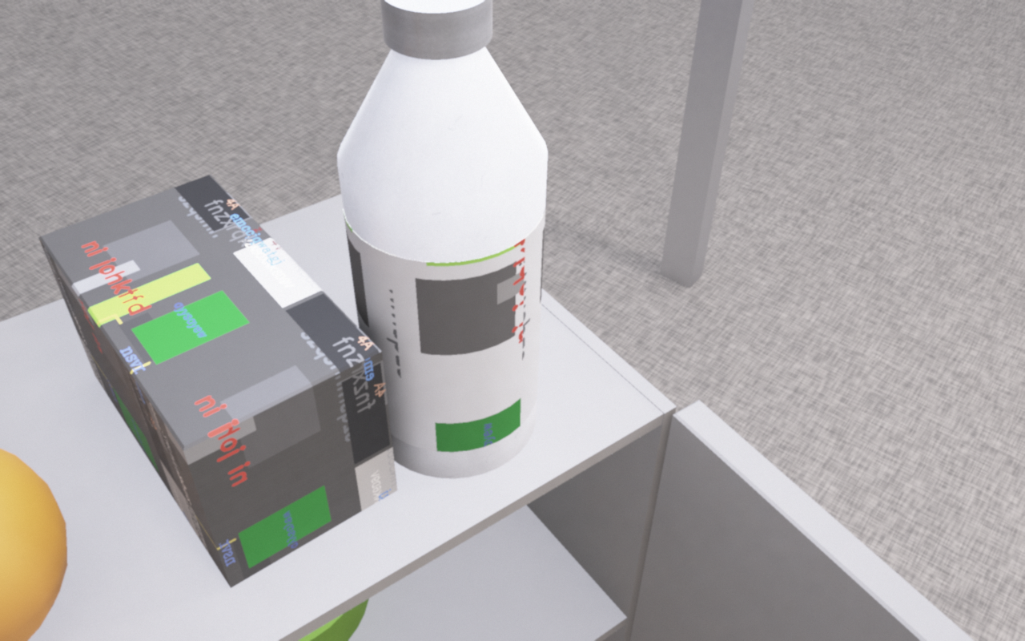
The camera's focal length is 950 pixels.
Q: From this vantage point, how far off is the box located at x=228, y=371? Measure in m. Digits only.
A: 0.28
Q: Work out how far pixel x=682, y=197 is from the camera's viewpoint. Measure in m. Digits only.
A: 2.11
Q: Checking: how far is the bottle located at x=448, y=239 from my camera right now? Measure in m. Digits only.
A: 0.27
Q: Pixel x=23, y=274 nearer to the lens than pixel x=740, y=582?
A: no
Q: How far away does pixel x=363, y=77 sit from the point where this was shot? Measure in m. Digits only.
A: 2.98
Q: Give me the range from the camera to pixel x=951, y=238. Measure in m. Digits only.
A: 2.41
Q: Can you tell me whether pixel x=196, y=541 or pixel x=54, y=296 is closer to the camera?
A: pixel x=196, y=541
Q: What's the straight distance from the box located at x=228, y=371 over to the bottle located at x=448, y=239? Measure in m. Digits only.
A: 0.08
